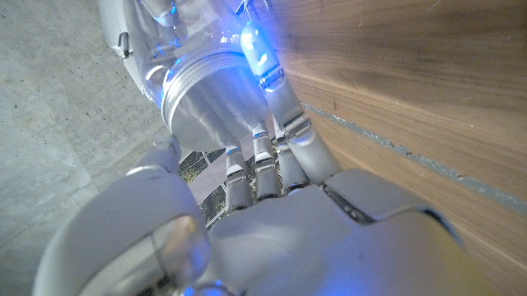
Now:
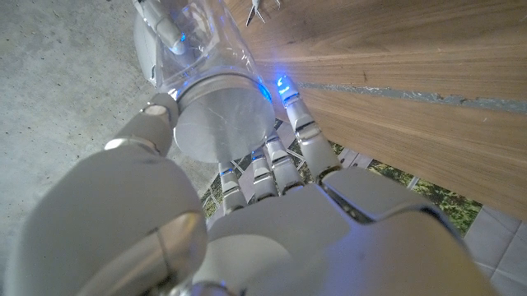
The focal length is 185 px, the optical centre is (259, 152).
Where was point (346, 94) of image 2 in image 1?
[317, 116]
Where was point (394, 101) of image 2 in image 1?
[355, 136]
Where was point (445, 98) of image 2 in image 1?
[396, 146]
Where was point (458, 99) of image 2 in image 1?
[405, 150]
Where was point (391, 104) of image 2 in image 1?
[353, 138]
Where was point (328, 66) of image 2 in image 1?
[305, 85]
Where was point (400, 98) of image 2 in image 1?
[361, 135]
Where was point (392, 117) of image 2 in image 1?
[352, 150]
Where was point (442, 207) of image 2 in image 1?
hidden
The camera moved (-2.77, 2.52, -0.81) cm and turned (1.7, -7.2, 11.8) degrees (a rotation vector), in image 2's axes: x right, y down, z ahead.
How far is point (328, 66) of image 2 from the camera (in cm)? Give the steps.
In image 1: (305, 85)
Lens distortion: small, but non-square pixels can throw off triangulation
Estimated depth ≈ 39.1 cm
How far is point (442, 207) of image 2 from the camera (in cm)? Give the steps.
In image 1: hidden, so can't triangulate
Estimated depth ≈ 40.6 cm
